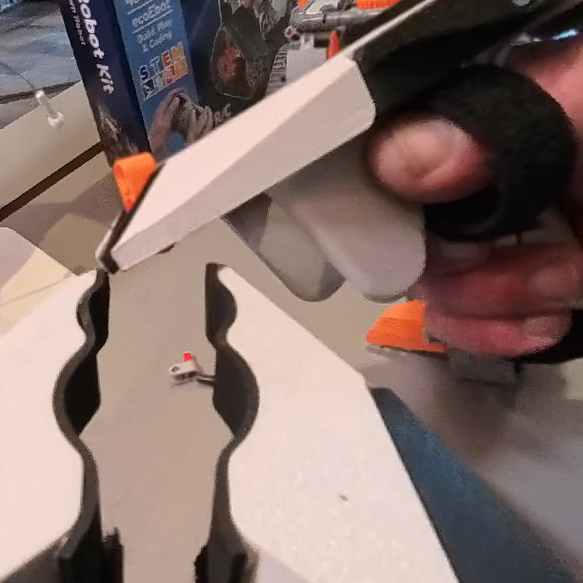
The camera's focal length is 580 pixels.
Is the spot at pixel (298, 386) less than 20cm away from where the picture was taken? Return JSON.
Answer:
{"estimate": true}
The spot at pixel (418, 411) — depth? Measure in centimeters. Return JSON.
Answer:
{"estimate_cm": 28.0}
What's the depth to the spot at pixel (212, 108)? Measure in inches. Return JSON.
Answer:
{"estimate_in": 19.6}
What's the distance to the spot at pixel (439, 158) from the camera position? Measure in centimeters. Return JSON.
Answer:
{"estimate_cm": 14.0}
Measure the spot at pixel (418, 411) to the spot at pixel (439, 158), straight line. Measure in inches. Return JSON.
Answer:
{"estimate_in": 6.5}
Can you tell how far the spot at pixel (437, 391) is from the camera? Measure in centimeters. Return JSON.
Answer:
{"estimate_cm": 28.8}
